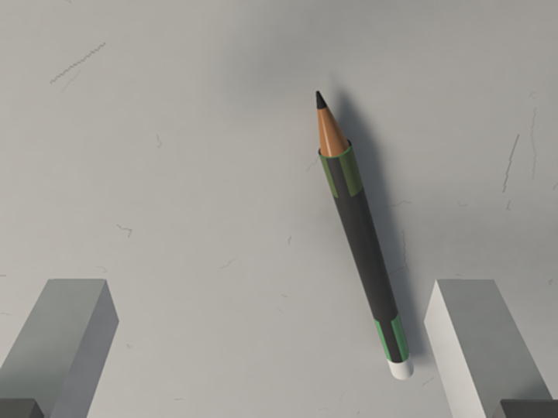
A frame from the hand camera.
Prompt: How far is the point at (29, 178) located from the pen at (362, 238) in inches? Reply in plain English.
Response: 4.0 inches or so.

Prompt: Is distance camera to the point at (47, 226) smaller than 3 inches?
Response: nope

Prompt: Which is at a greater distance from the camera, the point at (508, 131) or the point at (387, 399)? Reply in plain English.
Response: The point at (387, 399) is the farther one.

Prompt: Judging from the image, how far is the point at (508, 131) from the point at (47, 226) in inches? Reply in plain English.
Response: I'd say 5.6 inches.

